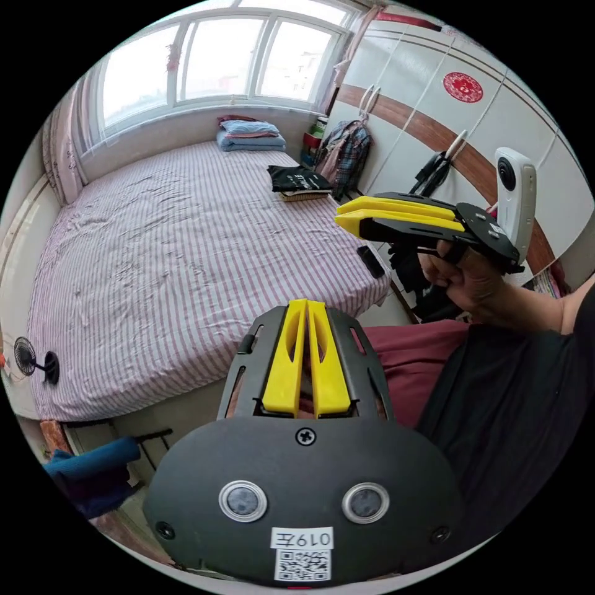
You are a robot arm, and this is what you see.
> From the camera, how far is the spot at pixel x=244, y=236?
The spot at pixel x=244, y=236 sits 1021 millimeters from the camera.
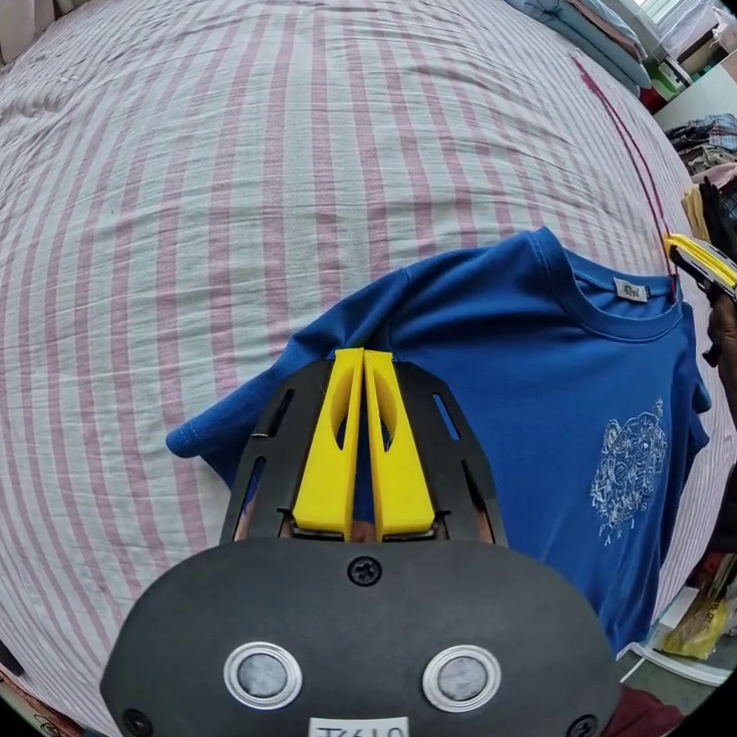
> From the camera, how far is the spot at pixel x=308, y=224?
The spot at pixel x=308, y=224 sits 214 millimeters from the camera.
